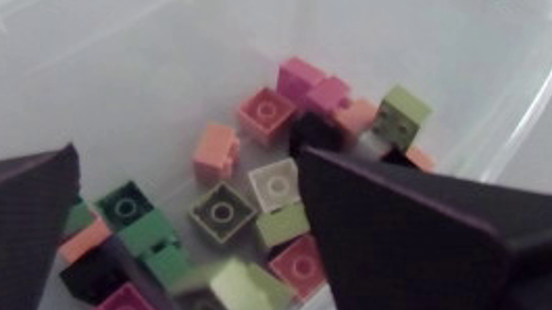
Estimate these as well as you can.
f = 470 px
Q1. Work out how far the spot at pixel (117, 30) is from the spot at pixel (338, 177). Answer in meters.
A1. 0.171

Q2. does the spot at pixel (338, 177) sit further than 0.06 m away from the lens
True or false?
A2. True.

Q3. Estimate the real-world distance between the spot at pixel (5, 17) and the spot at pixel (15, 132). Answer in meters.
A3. 0.070

